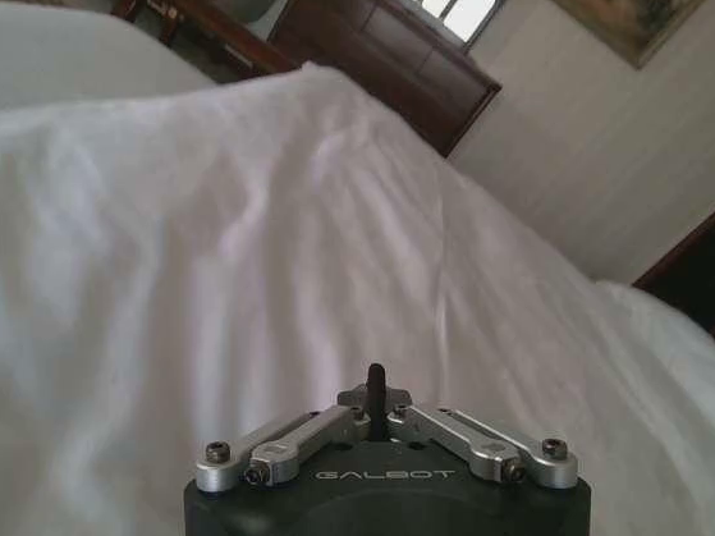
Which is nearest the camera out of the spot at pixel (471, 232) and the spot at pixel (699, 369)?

It looks like the spot at pixel (471, 232) is nearer.

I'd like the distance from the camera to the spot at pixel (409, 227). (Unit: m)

About 0.65 m from the camera.

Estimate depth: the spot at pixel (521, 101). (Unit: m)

It's about 3.10 m away.

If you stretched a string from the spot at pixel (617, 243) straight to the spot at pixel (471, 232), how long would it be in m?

The distance is about 2.90 m.

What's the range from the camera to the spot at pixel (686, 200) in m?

Somewhere near 3.19 m.

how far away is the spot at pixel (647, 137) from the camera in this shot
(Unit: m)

3.08 m from the camera.

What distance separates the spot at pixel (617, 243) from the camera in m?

The depth is 3.33 m.

